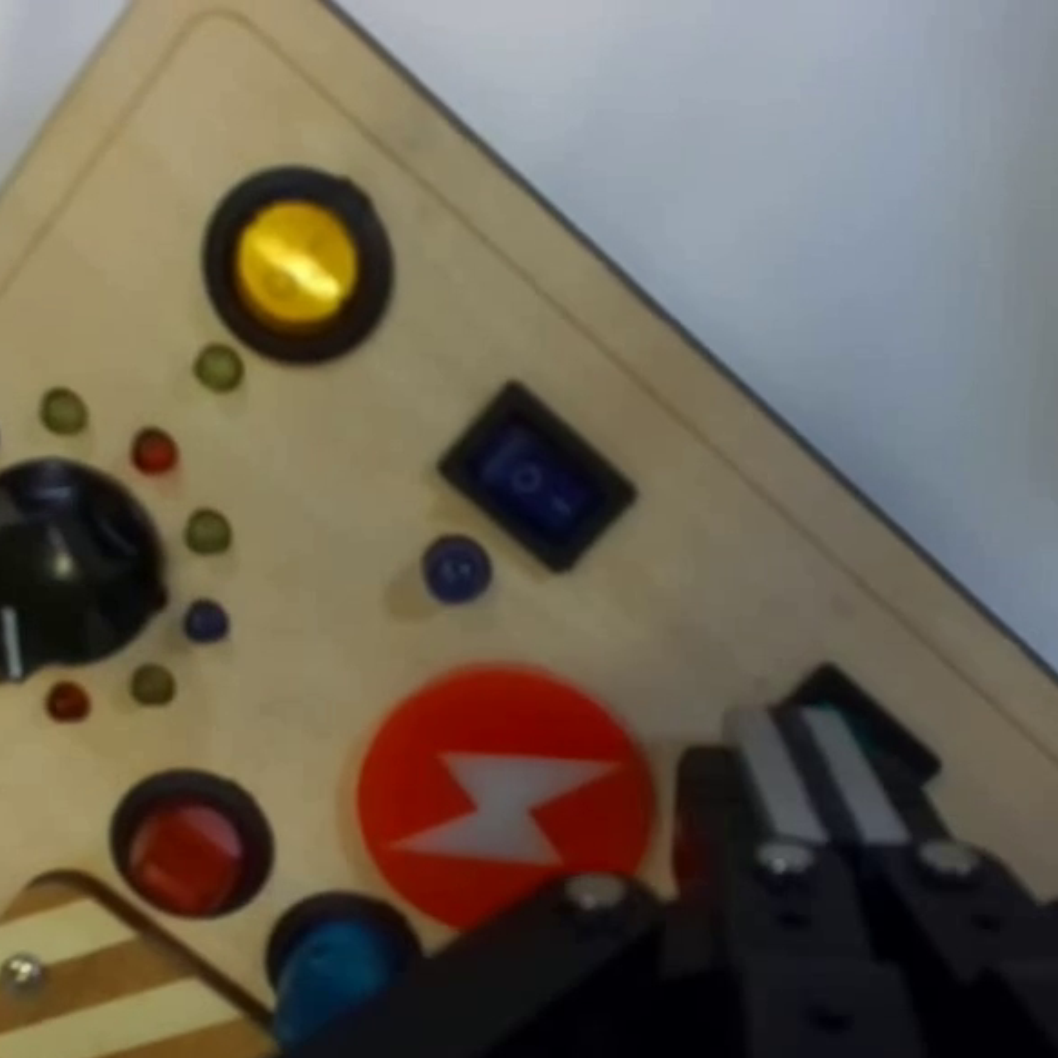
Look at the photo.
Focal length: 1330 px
Teleop here, how wide is the yellow button so I can set the jaws?
A. 0.029 m
B. 0.059 m
C. 0.015 m
D. 0.118 m
C. 0.015 m
Checking: how far is the yellow button from my camera right now?
A. 0.110 m
B. 0.155 m
B. 0.155 m
